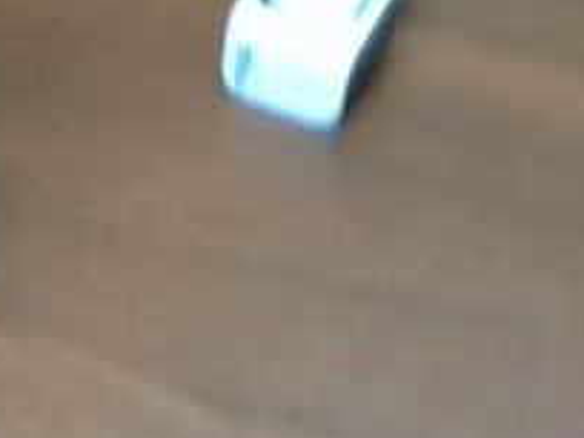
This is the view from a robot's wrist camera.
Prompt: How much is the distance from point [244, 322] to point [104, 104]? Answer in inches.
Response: About 8.2 in, straight-line.

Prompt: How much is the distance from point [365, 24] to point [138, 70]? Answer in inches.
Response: About 6.7 in, straight-line.

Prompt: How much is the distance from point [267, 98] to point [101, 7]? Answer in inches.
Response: About 7.2 in, straight-line.

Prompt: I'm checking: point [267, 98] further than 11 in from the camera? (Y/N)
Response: Y

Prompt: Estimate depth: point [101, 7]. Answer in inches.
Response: Looks like 28.0 in.

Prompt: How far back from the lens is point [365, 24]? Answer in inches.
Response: Looks like 23.1 in.

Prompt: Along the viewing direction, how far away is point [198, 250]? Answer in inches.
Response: Somewhere near 21.1 in.

